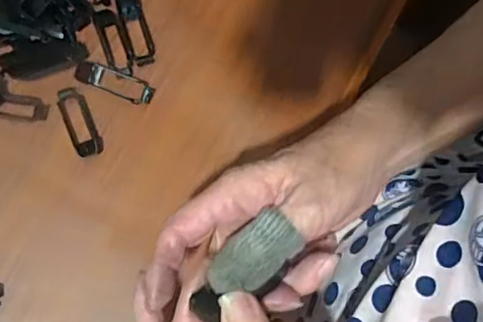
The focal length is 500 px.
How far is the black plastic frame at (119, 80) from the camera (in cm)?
37.2
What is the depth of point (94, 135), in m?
0.363
